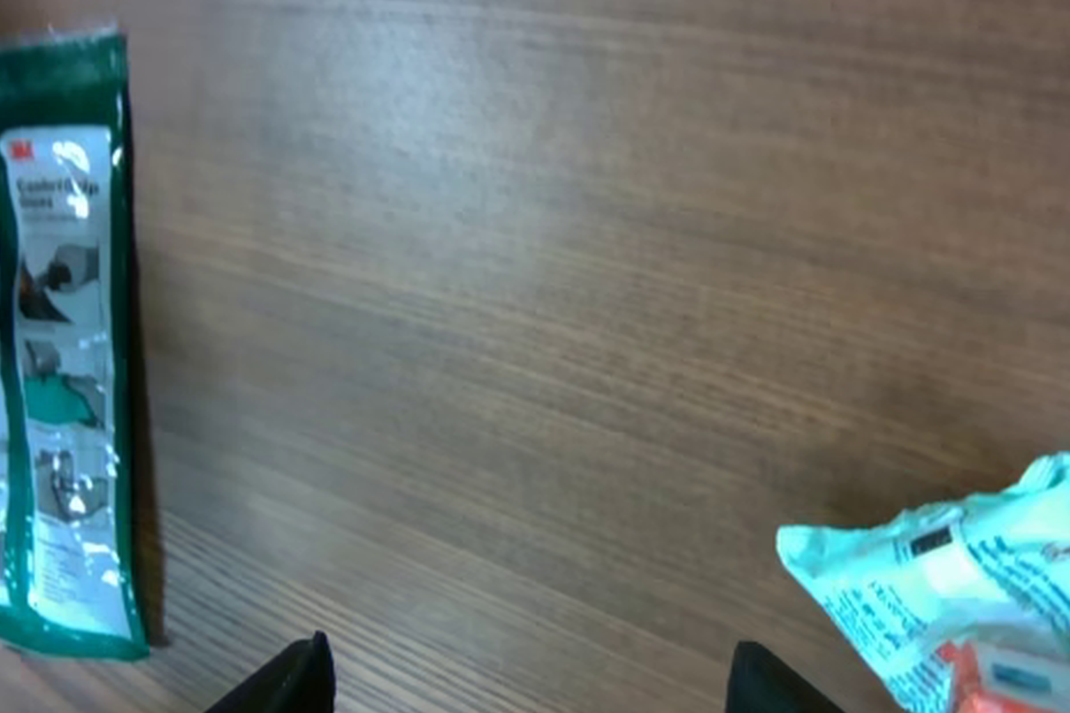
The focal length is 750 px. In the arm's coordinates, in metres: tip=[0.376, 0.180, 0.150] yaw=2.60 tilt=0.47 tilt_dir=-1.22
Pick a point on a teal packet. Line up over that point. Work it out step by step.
Teal packet: at (21, 102)
Where the gripper would land: (712, 448)
Offset right in the image ≈ -0.310 m
Offset up in the image ≈ 0.133 m
Image right, in the arm's axes = (cos(yaw), sin(yaw)) = (cos(2.60), sin(2.60)) = (-0.857, 0.516)
Image up, in the arm's axes = (-sin(yaw), cos(yaw)) = (-0.516, -0.857)
Move = offset right * image right + offset up * image up = -0.310 * (-0.857, 0.516) + 0.133 * (-0.516, -0.857) = (0.197, -0.274) m
Target = tip + move = (0.376, 0.180) + (0.197, -0.274) = (0.573, -0.094) m
Distance to move = sqrt(0.197^2 + (-0.274)^2) = 0.337 m
Lined up before the move (within 0.02 m)? 0.337 >= 0.02, so no
